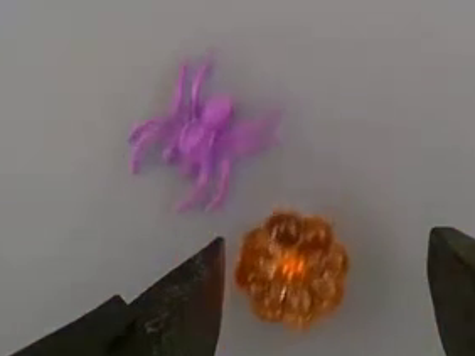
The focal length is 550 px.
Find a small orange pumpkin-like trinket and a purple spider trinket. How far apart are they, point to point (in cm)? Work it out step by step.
Small orange pumpkin-like trinket: pixel (295, 260), depth ≈ 10.8 cm
Purple spider trinket: pixel (201, 135), depth ≈ 11.7 cm
Gap in the image plane ≈ 3.2 cm
Depth gap = 11.7 - 10.8 = 0.9 cm
Total distance = sqrt(gap in the image plane^2 + depth gap^2) = sqrt(3.2^2 + 0.9^2) = 3.3 cm
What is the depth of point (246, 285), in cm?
11.0
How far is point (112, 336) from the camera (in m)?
0.062
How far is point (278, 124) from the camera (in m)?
0.121
